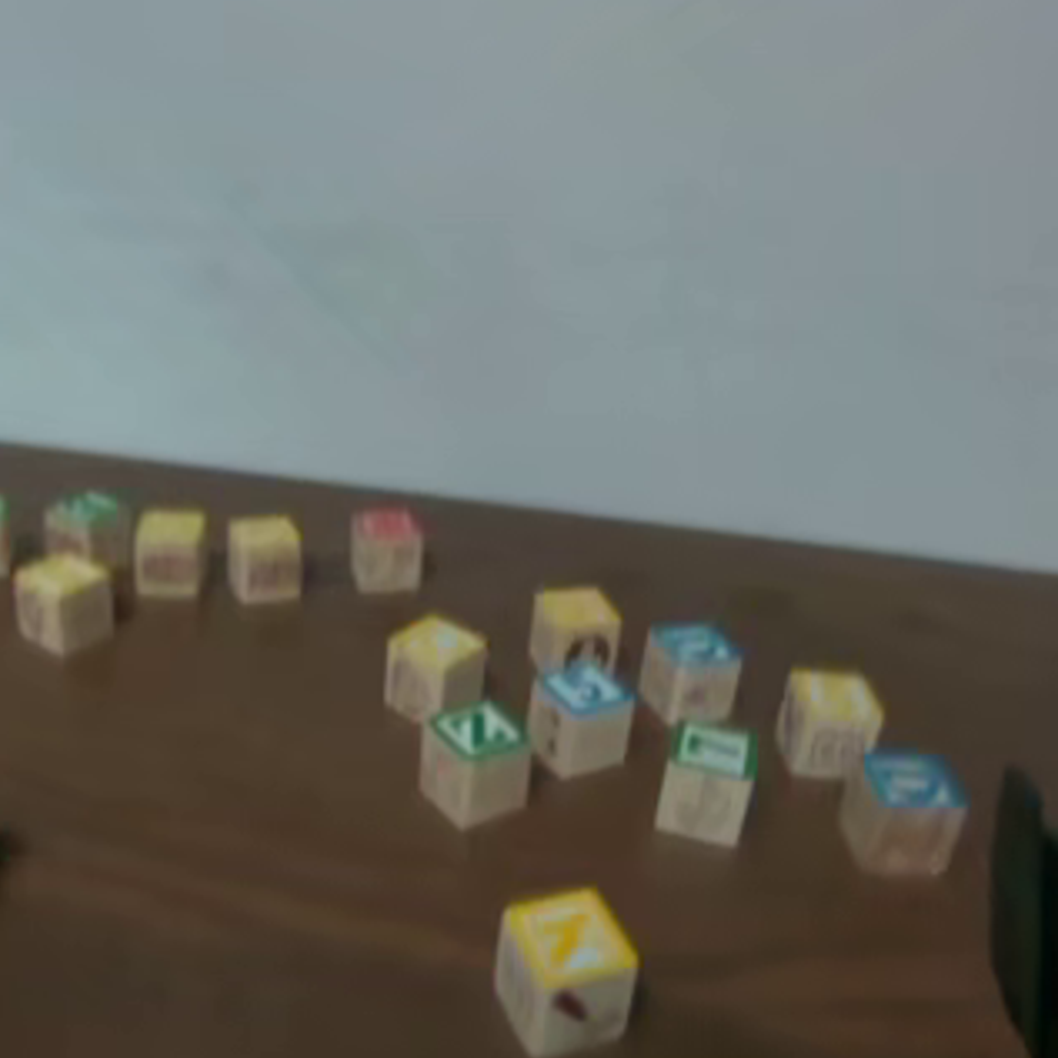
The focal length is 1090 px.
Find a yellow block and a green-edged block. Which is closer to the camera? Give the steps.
Yellow block: at (565, 932), depth ≈ 31.0 cm
Green-edged block: at (715, 749), depth ≈ 39.1 cm
Depths: 31.0 < 39.1
Answer: yellow block
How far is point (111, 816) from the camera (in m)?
0.386
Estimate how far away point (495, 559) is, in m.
0.580
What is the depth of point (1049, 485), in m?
0.592
